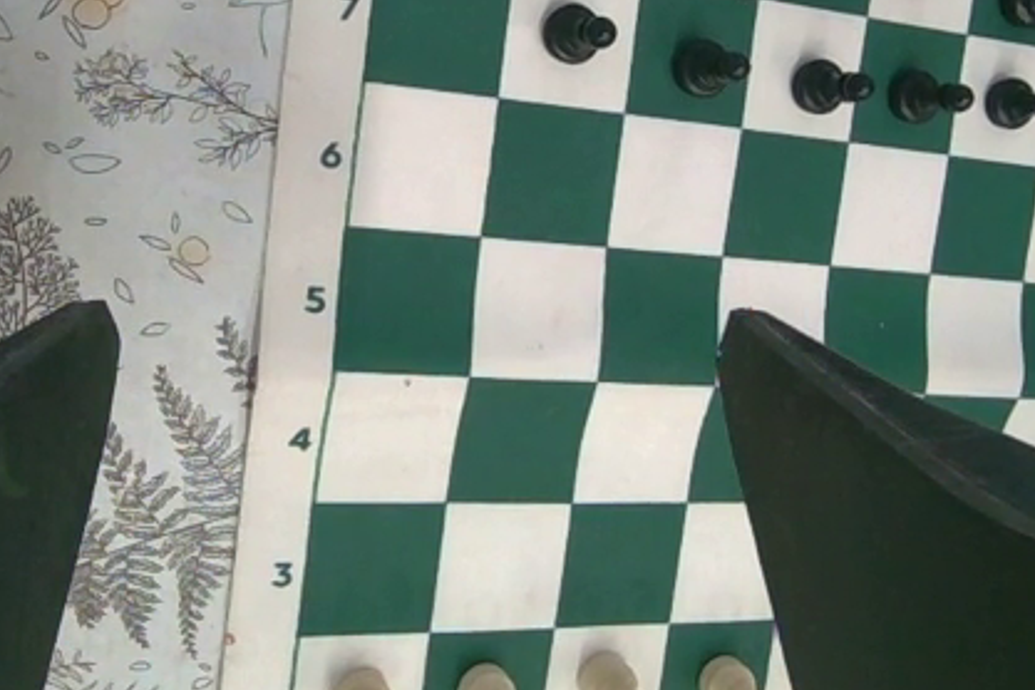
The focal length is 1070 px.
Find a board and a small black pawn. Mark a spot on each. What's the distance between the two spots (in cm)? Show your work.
Board: pixel (537, 209), depth ≈ 28.8 cm
Small black pawn: pixel (822, 85), depth ≈ 30.1 cm
Offset across the image ≈ 8.9 cm
Depth offset = 30.1 − 28.8 = 1.3 cm
Distance = √(offset across the image² + depth offset²) = √(8.9² + 1.3²) = 9.0 cm
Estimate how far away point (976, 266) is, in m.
0.33
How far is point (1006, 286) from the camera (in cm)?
33.8
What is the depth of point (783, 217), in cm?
31.1
